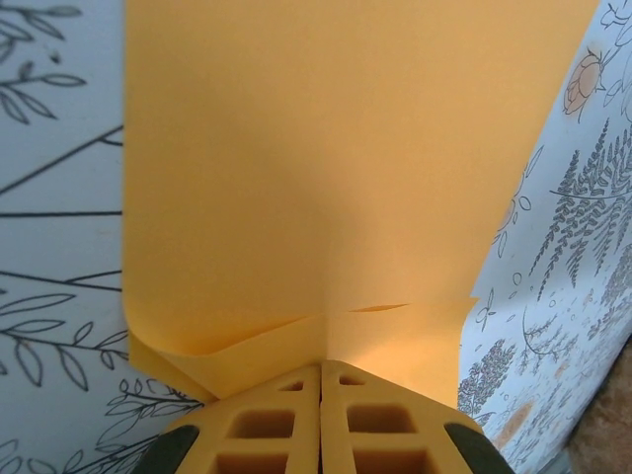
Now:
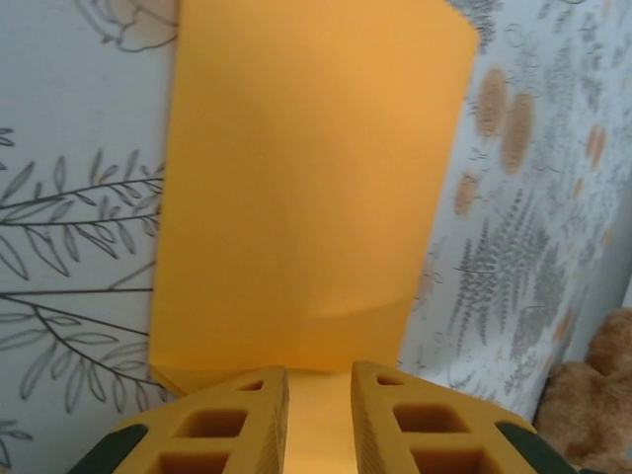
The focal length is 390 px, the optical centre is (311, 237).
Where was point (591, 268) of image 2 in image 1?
out of view
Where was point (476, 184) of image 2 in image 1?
[602, 67]
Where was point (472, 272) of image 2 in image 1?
[574, 196]
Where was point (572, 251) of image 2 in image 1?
out of view
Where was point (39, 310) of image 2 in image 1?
out of view
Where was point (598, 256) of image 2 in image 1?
out of view
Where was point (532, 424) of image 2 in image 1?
[612, 368]
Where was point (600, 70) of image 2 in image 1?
out of view
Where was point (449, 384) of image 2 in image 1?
[523, 331]
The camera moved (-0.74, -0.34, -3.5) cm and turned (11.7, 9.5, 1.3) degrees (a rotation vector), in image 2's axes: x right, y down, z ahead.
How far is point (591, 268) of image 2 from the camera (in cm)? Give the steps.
Same point in image 1: out of view, so can't triangulate
Estimated depth ≈ 49.4 cm
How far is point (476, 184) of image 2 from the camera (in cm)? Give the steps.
Same point in image 1: (602, 67)
Lens distortion: small
With the camera's turn undone = (602, 67) rotated by (-11.7, -9.5, -1.3) degrees = (496, 162)
Parallax in y = 162 − 184 = -22 px
Pixels from centre = 162 − 237 = -75 px
Depth = (focal length × move down − pixels from centre × move ahead) ÷ parallax = (390 × (-0.34) − (-75) × (-3.5)) ÷ (-22) = (-132.6 − 262.5) ÷ (-22) = -395.1 ÷ (-22) = 18.0 cm
